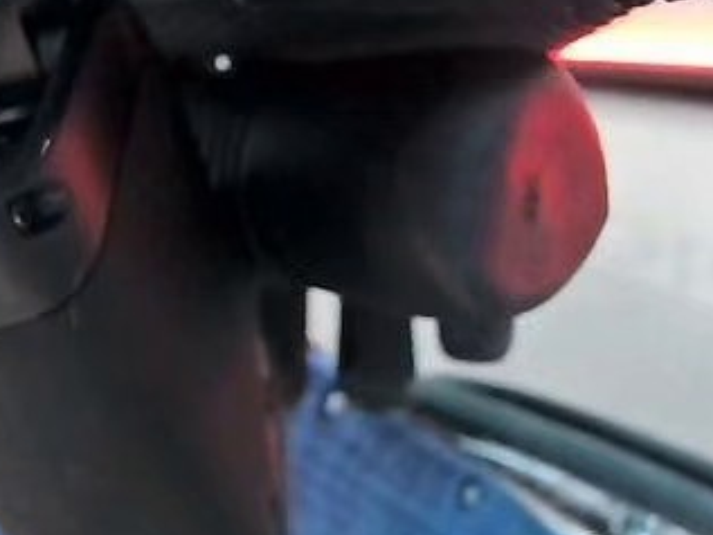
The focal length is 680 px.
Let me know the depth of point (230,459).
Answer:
8.5 cm
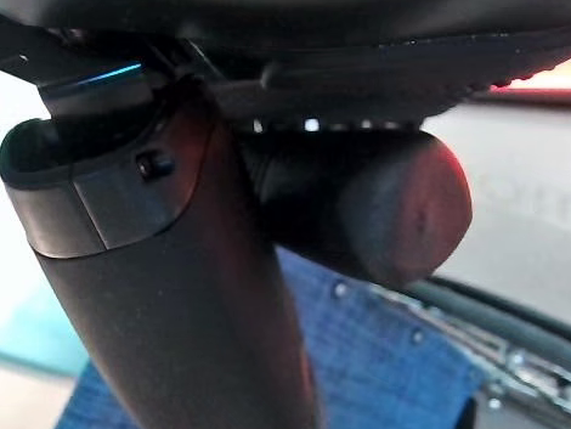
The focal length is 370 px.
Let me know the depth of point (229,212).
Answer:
7.0 cm
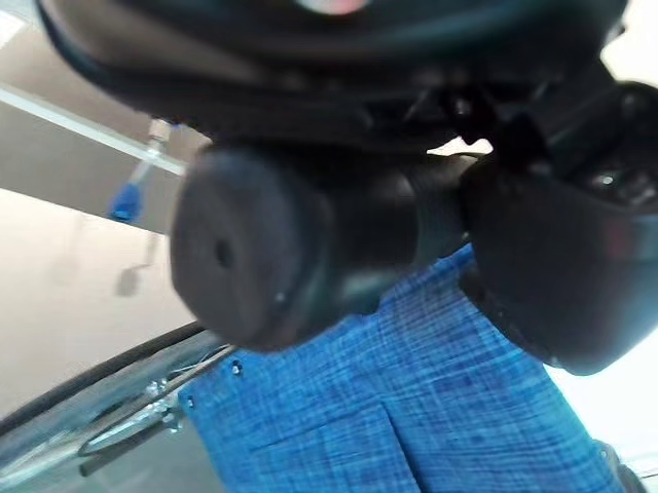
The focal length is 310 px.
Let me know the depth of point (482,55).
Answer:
4.9 cm
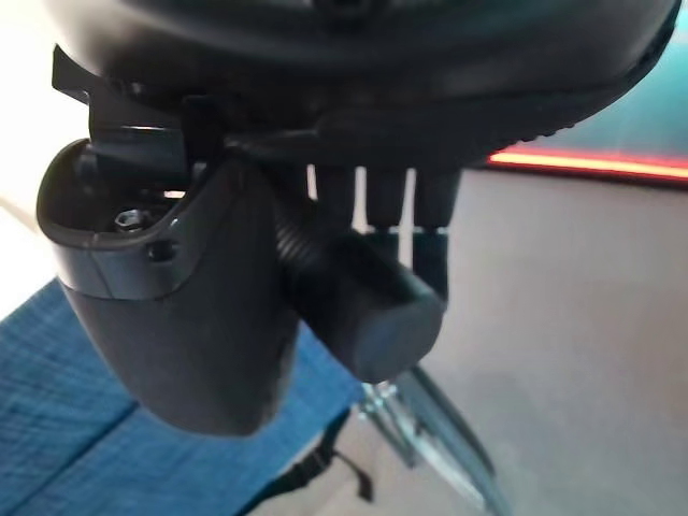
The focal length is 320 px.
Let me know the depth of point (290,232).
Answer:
8.4 cm
